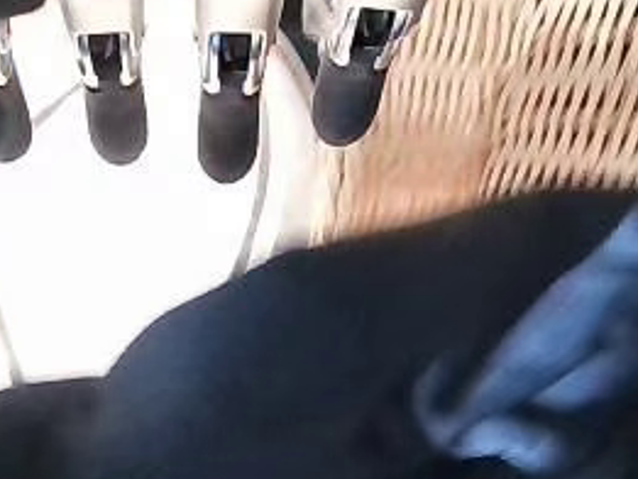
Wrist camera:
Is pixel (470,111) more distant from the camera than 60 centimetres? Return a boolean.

false

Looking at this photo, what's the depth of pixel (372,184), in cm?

29.5 centimetres

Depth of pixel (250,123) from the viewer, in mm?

157 millimetres

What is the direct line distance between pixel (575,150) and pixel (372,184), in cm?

6.8 centimetres

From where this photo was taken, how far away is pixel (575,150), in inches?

11.9 inches

